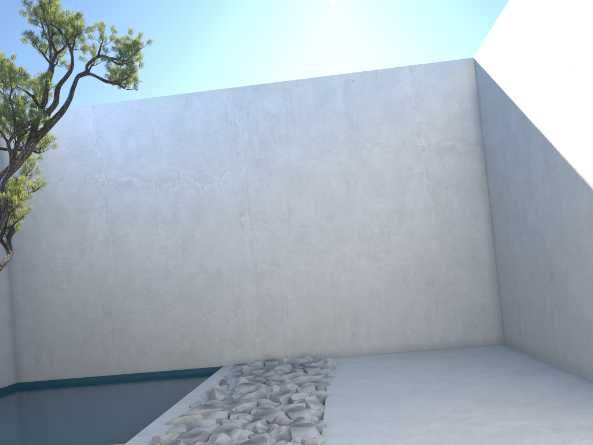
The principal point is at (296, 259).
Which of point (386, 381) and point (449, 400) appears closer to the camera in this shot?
point (449, 400)

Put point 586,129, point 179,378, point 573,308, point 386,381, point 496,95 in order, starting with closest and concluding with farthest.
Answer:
point 586,129, point 573,308, point 386,381, point 496,95, point 179,378

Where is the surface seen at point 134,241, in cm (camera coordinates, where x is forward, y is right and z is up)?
(516, -164, 18)

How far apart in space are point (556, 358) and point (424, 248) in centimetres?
163

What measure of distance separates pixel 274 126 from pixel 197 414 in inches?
118

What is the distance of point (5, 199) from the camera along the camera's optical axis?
2.46m

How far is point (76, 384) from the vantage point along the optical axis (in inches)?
200

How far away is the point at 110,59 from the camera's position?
280 cm

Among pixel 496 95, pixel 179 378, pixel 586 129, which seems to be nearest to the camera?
pixel 586 129

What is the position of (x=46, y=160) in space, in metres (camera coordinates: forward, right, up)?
(5.27, -2.57, 1.02)

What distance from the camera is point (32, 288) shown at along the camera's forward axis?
5237mm

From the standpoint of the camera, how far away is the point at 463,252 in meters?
4.89

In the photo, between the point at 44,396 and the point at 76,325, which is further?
the point at 76,325

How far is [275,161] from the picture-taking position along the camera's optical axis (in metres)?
5.07

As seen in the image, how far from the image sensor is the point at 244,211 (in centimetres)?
508

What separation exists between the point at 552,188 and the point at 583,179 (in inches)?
17.3

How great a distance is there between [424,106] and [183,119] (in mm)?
2392

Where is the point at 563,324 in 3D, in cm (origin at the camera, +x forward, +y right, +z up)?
(349, 182, -44)

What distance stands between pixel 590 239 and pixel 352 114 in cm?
267

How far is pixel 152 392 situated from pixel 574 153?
3.59 m

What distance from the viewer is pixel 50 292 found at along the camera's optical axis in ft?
17.1

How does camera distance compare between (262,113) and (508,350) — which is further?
(262,113)

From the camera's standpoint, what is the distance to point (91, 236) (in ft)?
17.1
